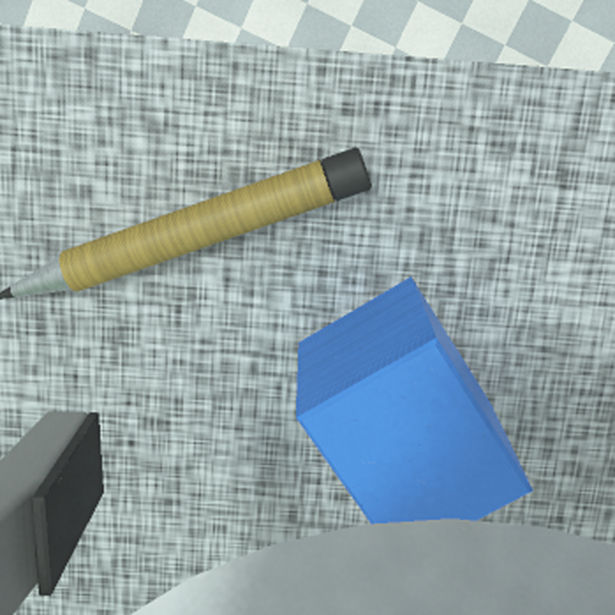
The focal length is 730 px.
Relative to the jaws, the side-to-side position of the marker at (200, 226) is 0.05 meters left.
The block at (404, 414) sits 0.07 meters from the gripper's fingertips.
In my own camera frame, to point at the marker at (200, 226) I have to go up.
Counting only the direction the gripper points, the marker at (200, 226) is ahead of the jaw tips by 0.10 meters.
